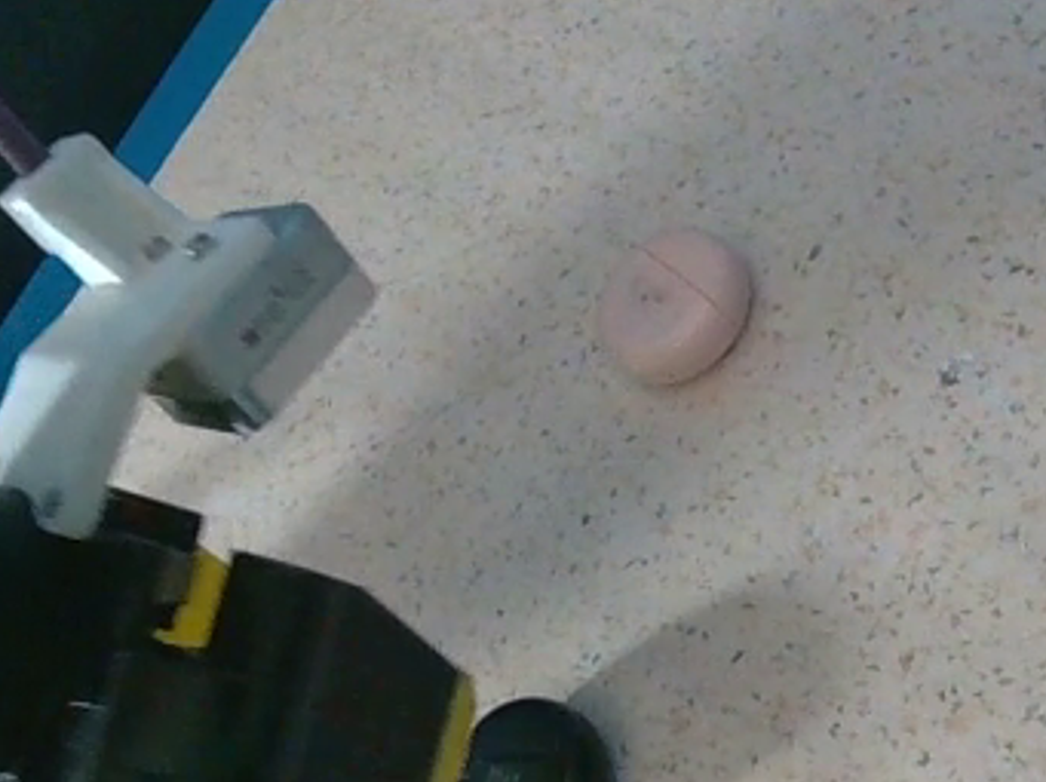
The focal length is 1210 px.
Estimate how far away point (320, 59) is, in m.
0.566
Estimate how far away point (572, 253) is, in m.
0.419
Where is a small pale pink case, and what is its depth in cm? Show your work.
Pixel: (673, 305)
Edges: (633, 371), (719, 241)
Span in the image = √((719 − 633)² + (371 − 241)²) = 156 px
Real span ≈ 4.6 cm
Distance = focal length × real span ÷ span in the image = 1210 × 4.6 ÷ 156 = 35.7 cm
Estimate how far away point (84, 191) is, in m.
0.228
